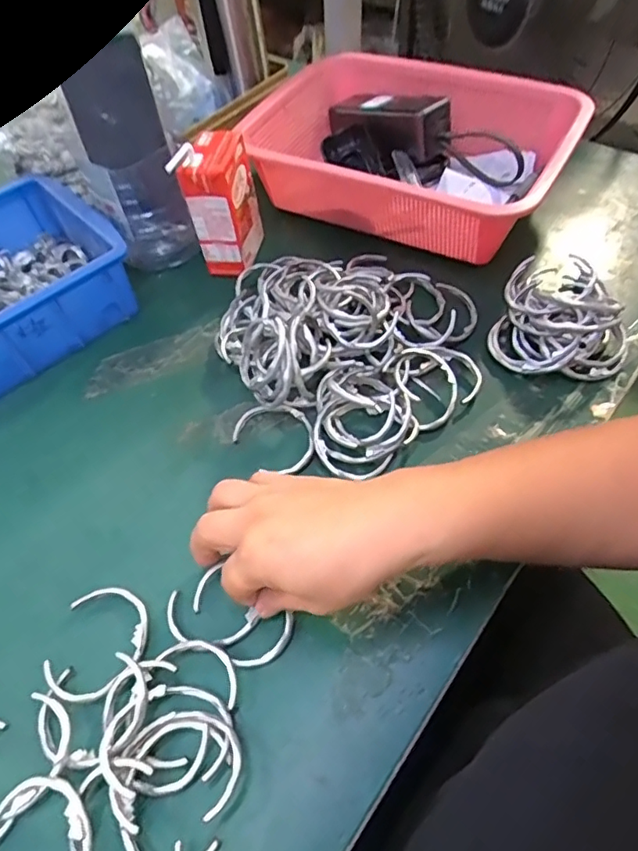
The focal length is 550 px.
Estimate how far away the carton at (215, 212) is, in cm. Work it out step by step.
Endpoints: (198, 135), (250, 267)
True size: about 12.8 cm
Apparent size = sqrt((250 - 198)^2 + (267 - 135)^2) = 142 px
Depth = focal length * true size / apparent size = 550 * 12.8 / 142 = 49.6 cm
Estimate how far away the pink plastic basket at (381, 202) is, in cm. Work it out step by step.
Endpoints: (257, 106), (550, 188)
True size: about 29.9 cm
Apparent size = sqrt((550 - 257)^2 + (188 - 106)^2) = 304 px
Depth = focal length * true size / apparent size = 550 * 29.9 / 304 = 54.1 cm
